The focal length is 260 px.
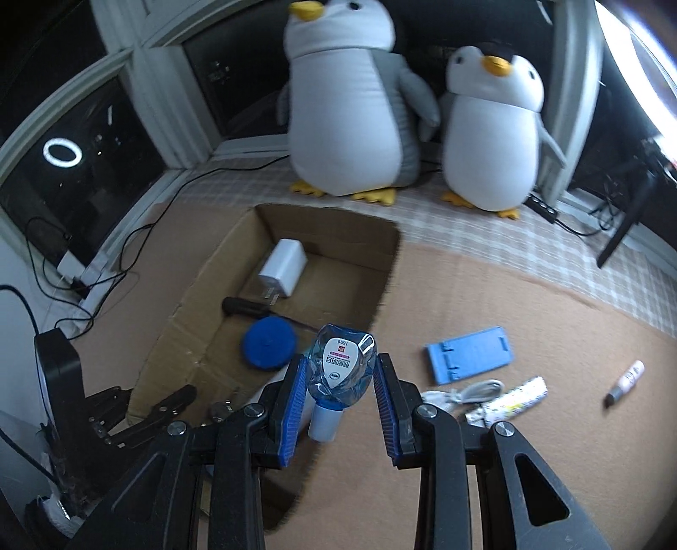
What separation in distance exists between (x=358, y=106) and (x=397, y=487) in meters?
0.356

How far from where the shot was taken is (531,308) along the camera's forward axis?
21.3 centimetres

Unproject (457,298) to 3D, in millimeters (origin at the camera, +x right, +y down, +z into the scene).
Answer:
(113, 5, 234)

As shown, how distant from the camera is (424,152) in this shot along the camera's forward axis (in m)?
0.344

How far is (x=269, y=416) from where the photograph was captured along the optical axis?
0.077 meters

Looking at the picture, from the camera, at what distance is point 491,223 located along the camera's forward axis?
27.8 centimetres

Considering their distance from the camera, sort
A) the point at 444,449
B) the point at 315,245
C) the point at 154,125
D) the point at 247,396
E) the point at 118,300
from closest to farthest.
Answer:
the point at 444,449, the point at 247,396, the point at 315,245, the point at 118,300, the point at 154,125

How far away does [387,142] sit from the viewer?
0.839 ft

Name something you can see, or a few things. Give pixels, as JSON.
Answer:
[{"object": "small clear blue bottle", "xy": [341, 370]}]

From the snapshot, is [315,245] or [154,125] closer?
[315,245]

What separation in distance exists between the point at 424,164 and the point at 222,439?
16.04 inches

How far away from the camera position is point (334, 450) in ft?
0.602

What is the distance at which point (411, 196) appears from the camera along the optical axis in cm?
32.0

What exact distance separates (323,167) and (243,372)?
0.811 feet

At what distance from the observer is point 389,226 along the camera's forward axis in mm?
211

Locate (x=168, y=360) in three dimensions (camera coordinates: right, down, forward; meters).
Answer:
(-0.162, 0.063, 0.202)

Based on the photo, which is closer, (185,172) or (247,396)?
(247,396)

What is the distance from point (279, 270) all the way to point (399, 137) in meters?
0.202
